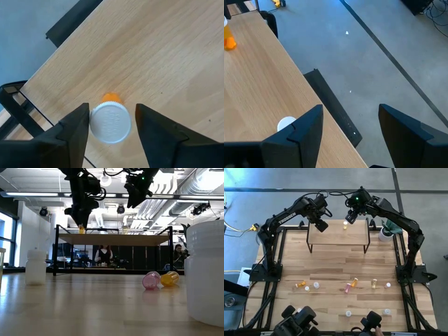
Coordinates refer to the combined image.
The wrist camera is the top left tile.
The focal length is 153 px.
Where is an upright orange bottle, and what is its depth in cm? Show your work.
Location: (110, 122)
Edges: (91, 131), (126, 109)
Size in pixels = sqrt((126 - 91)^2 + (131 - 109)^2) = 41 px
Actual size: about 2.5 cm
Depth = focal length * actual size / size in pixels = 153 * 2.5 / 41 = 9.3 cm
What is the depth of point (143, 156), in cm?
15.5
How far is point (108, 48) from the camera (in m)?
0.150
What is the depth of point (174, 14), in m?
0.140
